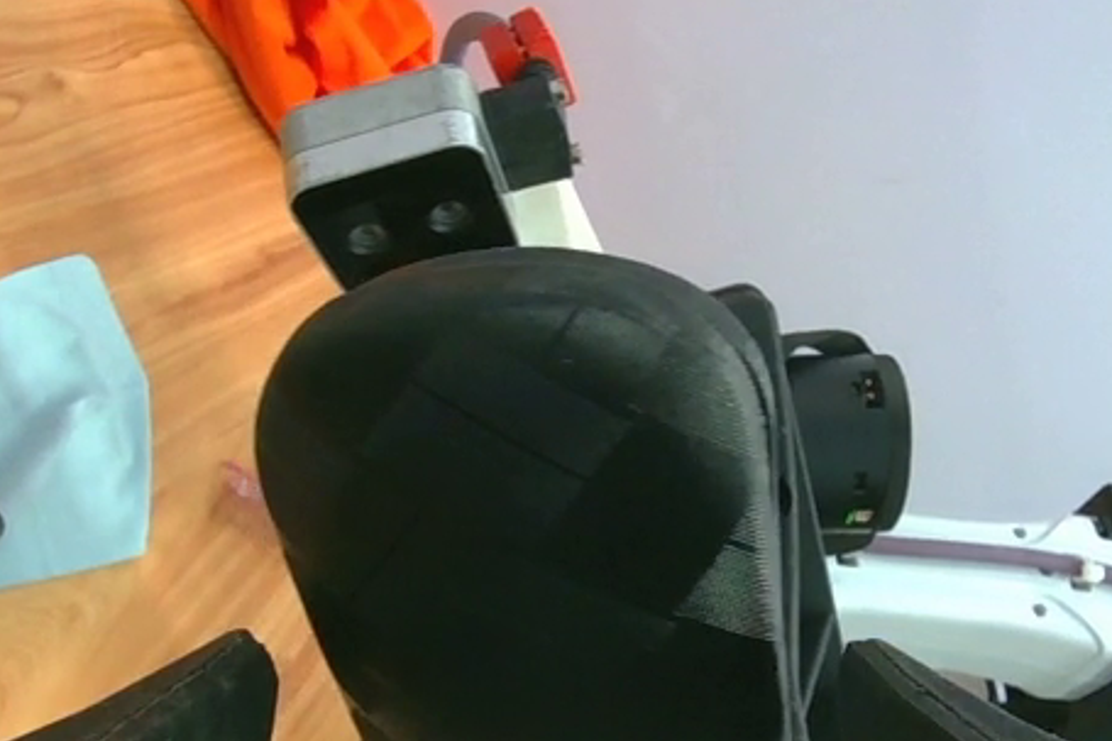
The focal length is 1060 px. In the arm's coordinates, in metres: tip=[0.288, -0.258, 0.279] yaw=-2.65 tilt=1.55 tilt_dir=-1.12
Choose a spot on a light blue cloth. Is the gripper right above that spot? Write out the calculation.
Light blue cloth: at (3, 387)
Spot straight below the gripper: left of the image
Error right in the image ≈ 0.063 m
Error up in the image ≈ 0.206 m
Image right, in the arm's axes = (cos(yaw), sin(yaw)) = (cos(-2.65), sin(-2.65)) = (-0.882, -0.472)
Image up, in the arm's axes = (-sin(yaw), cos(yaw)) = (0.472, -0.882)
Move = error right × image right + error up × image up = 0.063 × (-0.882, -0.472) + 0.206 × (0.472, -0.882) = (0.042, -0.211) m
Goal = tip + move = (0.288, -0.258) + (0.042, -0.211) = (0.330, -0.469) m
Length of the move = √(0.042² + (-0.211)²) = 0.215 m
Lined up (within 0.02 m)? 0.215 ≥ 0.02, so no
